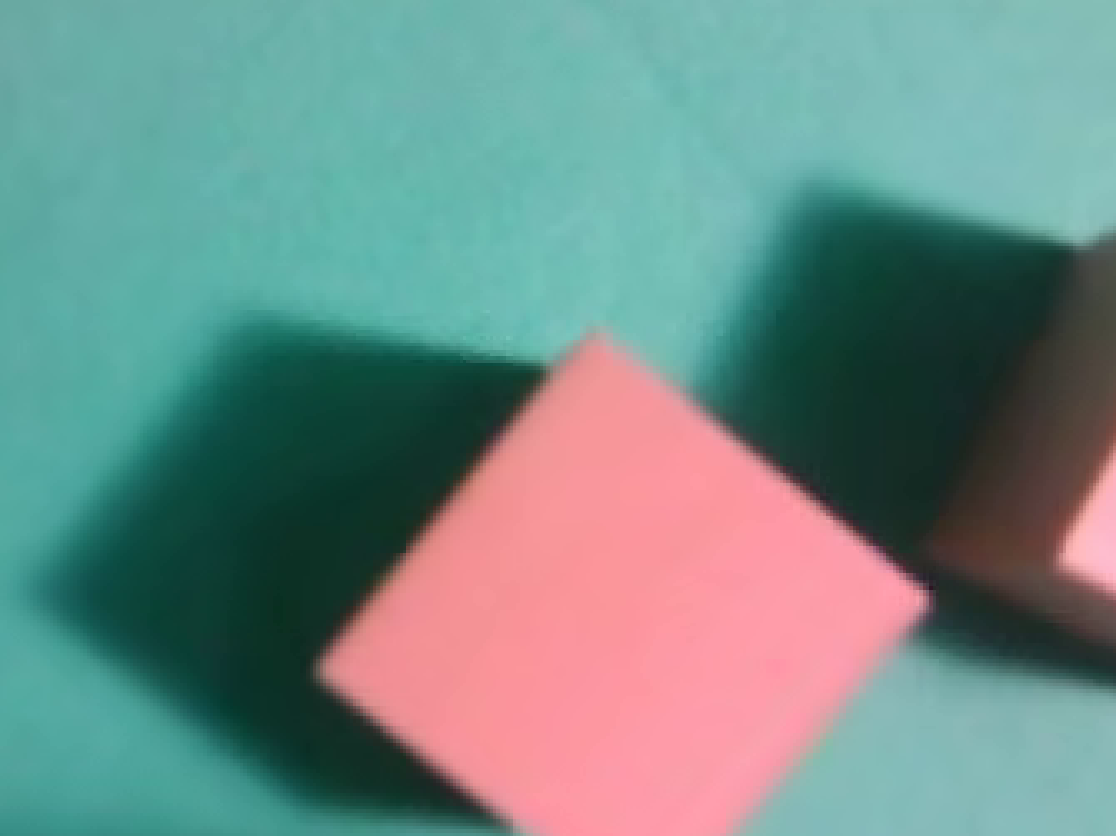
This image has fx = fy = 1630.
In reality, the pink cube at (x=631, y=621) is 3.0cm wide.
